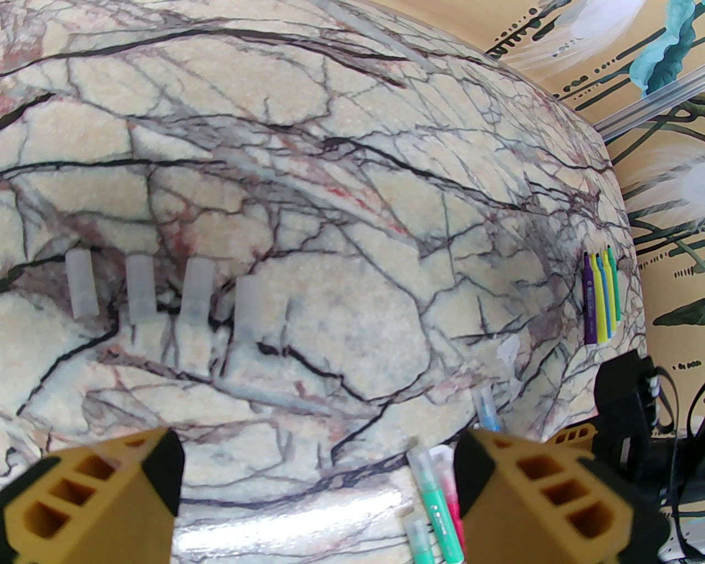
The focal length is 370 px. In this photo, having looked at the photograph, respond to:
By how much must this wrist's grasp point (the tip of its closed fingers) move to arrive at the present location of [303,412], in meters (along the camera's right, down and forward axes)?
(-0.005, 0.037, 0.112)

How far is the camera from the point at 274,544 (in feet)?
0.577

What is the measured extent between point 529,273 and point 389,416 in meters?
0.206

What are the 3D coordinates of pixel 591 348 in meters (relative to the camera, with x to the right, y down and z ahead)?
(0.339, 0.098, 0.352)

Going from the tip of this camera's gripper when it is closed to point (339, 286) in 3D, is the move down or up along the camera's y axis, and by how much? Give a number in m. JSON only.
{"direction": "up", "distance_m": 0.036}

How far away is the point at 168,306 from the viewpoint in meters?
0.188

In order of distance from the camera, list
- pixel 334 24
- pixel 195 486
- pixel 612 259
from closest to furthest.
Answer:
pixel 195 486
pixel 334 24
pixel 612 259

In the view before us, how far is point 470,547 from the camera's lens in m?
0.071

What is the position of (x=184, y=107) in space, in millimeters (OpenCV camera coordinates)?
(-90, -108, 214)

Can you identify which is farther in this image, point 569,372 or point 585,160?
point 585,160

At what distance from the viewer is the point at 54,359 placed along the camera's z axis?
0.154 metres

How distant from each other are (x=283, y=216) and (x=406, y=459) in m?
0.182

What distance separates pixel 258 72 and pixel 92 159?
13.6cm

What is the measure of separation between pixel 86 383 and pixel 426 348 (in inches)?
8.60

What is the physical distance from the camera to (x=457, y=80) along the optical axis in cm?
34.4

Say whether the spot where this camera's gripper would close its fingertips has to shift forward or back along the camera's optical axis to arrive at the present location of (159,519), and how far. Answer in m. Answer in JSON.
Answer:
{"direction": "back", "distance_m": 0.022}

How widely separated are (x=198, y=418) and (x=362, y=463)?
0.107 meters

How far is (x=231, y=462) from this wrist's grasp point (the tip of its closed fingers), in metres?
0.117

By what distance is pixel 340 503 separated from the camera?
199 mm

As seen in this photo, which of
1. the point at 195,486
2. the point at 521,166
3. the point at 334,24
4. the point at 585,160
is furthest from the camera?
the point at 585,160

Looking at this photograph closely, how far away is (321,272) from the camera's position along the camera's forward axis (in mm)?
228

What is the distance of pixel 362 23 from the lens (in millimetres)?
306

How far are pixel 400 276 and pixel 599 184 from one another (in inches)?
19.70

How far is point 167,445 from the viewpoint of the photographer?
8.3 cm

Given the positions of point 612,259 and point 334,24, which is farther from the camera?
point 612,259

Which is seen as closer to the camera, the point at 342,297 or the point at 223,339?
the point at 223,339

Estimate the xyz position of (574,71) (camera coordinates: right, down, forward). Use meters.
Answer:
(0.441, -0.343, 0.434)
